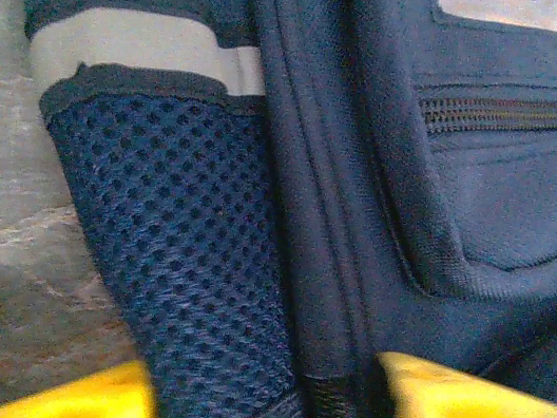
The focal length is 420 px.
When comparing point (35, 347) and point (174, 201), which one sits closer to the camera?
point (174, 201)

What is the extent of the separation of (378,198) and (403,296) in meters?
0.027

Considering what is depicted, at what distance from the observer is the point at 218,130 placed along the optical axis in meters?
0.085

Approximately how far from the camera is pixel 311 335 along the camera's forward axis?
0.093 meters

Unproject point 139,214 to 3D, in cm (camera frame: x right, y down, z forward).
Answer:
(-2.5, 0.1, 7.3)

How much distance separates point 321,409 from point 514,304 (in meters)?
0.073

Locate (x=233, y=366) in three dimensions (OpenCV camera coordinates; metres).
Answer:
(-0.009, 0.031, 0.079)

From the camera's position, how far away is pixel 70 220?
11.0cm

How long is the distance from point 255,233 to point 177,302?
0.022 metres

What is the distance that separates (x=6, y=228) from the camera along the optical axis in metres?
0.103

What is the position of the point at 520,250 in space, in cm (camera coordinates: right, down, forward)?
(7.6, 1.3, 13.0)

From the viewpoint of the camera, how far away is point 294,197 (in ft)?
0.306

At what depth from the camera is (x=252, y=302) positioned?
0.084m

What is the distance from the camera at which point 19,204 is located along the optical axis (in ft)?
0.345

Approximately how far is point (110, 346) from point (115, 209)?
0.177 ft

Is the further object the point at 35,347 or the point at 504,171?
the point at 504,171

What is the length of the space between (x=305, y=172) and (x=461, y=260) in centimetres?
4.9

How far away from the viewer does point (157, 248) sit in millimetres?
74

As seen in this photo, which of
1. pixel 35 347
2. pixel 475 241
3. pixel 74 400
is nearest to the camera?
pixel 74 400

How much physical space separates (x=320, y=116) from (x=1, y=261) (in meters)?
0.086

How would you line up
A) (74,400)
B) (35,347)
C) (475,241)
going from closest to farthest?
(74,400)
(35,347)
(475,241)

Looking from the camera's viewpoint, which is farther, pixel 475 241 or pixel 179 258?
pixel 475 241

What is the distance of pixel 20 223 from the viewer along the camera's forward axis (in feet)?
0.343
